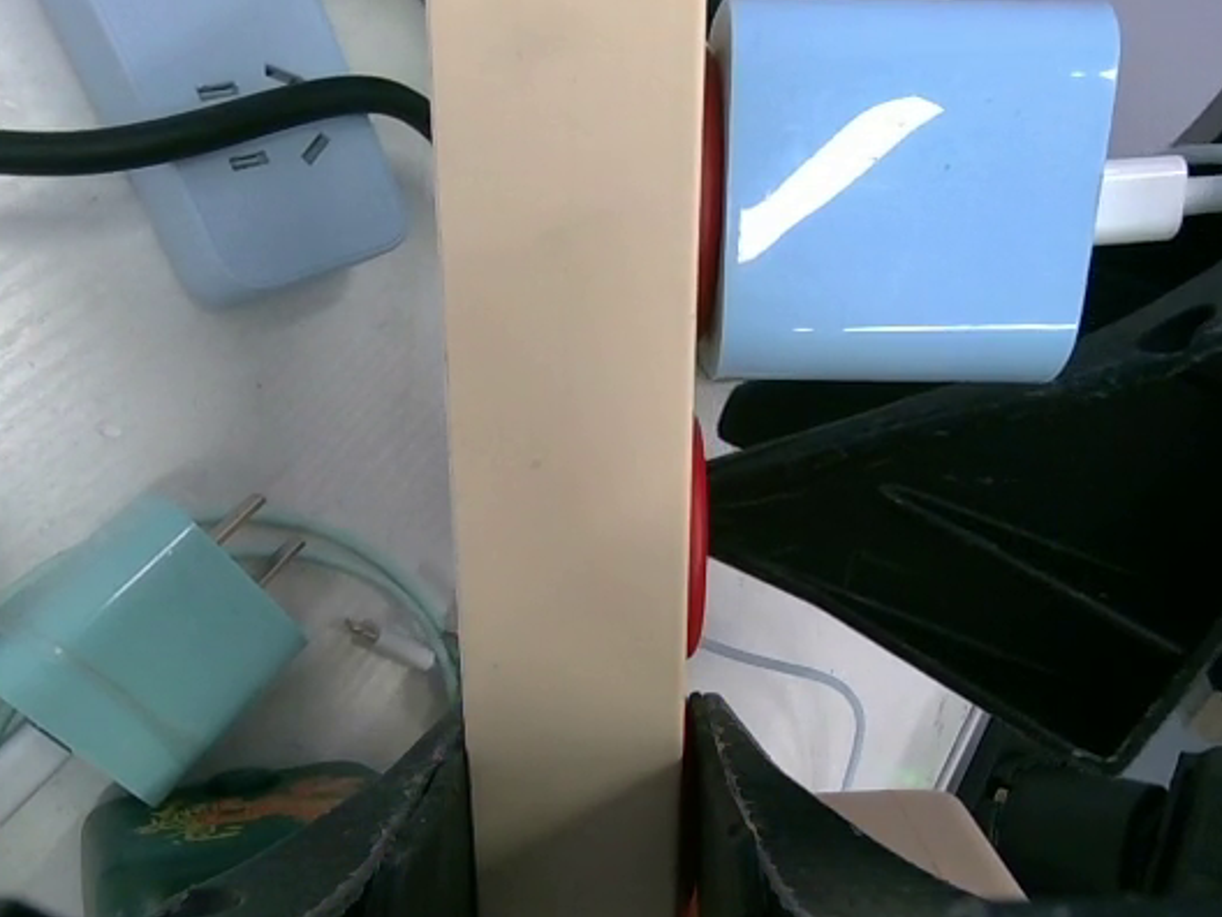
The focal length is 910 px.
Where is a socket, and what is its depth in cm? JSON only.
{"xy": [258, 216], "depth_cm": 17.3}
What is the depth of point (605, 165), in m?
0.092
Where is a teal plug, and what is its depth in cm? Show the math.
Position in the image: (140, 644)
Edges: (75, 549), (243, 704)
Apparent size = √((243 − 75)² + (704 − 549)²) = 229 px
Actual size ≈ 4.1 cm
Distance from the camera = focal length × actual size ÷ apparent size = 910 × 4.1 ÷ 229 = 16.3 cm
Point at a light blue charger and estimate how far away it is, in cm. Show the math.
Position in the image: (917, 142)
Edges: (726, 186), (1099, 194)
Apparent size = √((1099 − 726)² + (194 − 186)²) = 373 px
Actual size ≈ 4.2 cm
Distance from the camera = focal length × actual size ÷ apparent size = 910 × 4.2 ÷ 373 = 10.2 cm
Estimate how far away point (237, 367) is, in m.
0.197
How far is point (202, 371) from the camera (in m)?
0.192
